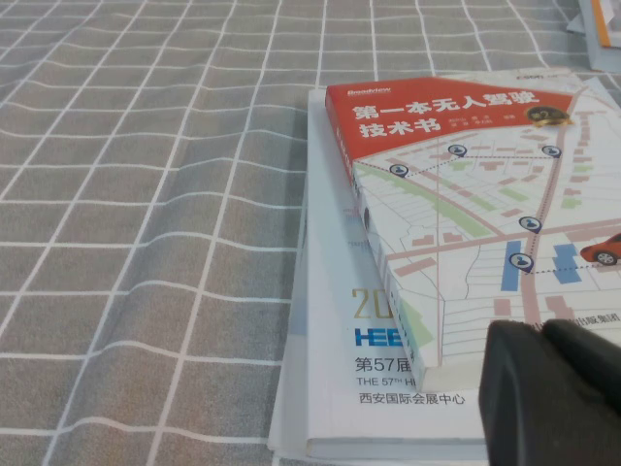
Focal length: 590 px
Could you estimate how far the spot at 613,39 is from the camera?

49 centimetres.

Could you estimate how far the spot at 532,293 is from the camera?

26 centimetres.

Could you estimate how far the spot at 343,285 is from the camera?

28 centimetres.

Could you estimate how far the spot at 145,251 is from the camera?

33 centimetres.

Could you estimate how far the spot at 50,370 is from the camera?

27 centimetres.

